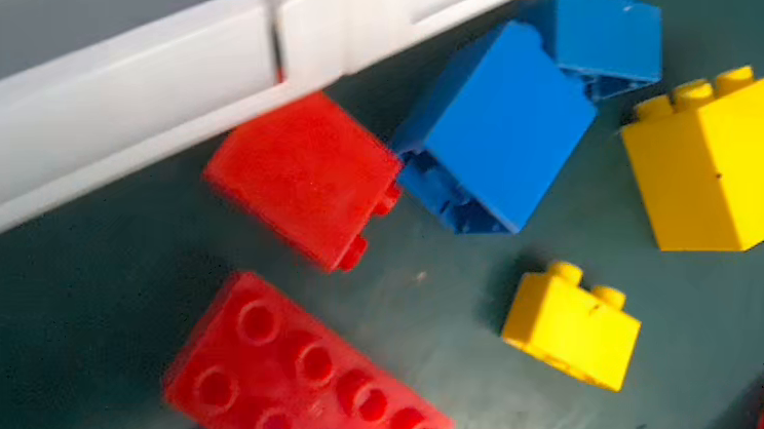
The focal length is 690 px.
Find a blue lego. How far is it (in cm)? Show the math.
Position in the image: (498, 122)
Edges: (433, 212), (551, 61)
Apparent size = √((551 - 433)² + (212 - 61)²) = 192 px
Physical size ≈ 4.9 cm
Distance = focal length · physical size / apparent size = 690 · 4.9 / 192 = 17.6 cm
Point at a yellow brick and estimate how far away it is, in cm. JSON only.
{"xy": [717, 156], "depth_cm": 18.5}
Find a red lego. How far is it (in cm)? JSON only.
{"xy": [272, 383], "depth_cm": 15.8}
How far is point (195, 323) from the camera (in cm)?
17.0
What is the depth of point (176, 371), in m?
0.155
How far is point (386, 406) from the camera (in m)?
0.163
